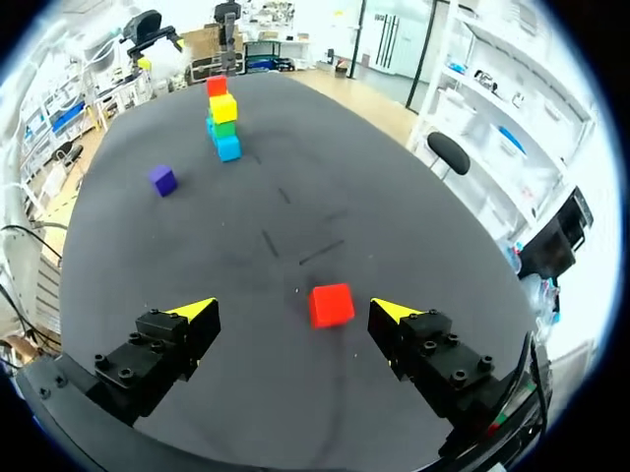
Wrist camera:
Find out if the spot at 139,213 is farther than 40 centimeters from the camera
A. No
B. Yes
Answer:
A.
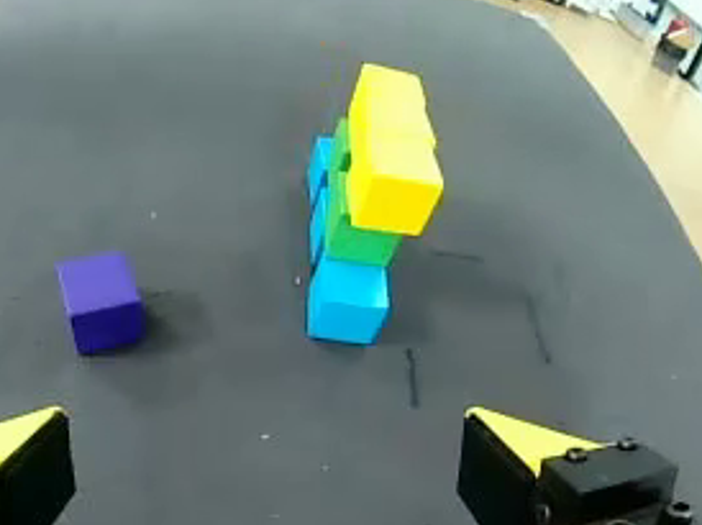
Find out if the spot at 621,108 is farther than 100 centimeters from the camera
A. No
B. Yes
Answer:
B.
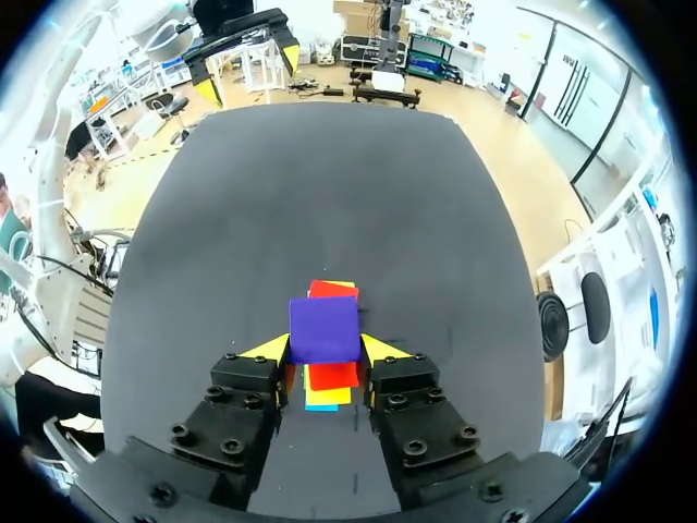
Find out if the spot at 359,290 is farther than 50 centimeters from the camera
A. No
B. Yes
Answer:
A.
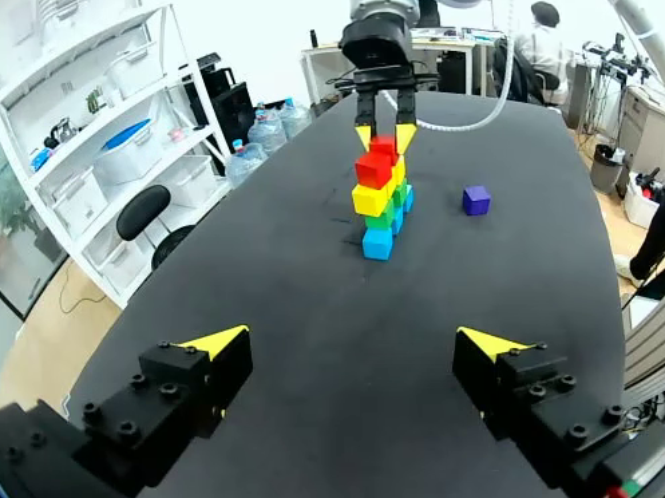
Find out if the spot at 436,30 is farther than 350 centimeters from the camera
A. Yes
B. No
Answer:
B.
